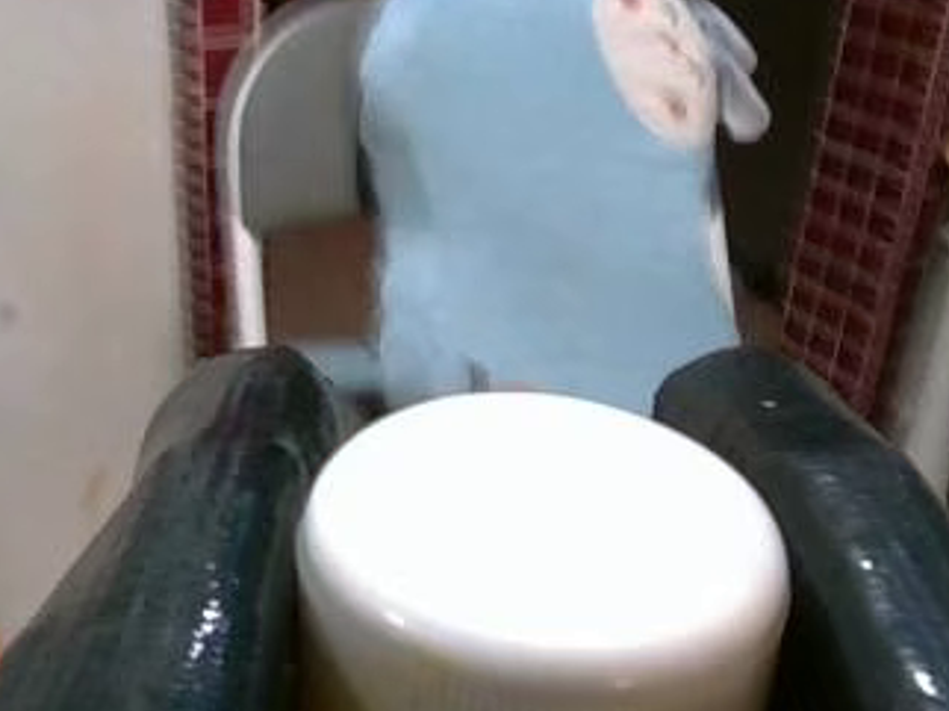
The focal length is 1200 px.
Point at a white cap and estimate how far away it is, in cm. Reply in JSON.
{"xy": [543, 591], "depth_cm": 6.3}
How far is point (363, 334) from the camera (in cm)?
105.4
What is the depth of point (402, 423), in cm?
7.8
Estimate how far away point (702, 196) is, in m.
0.98
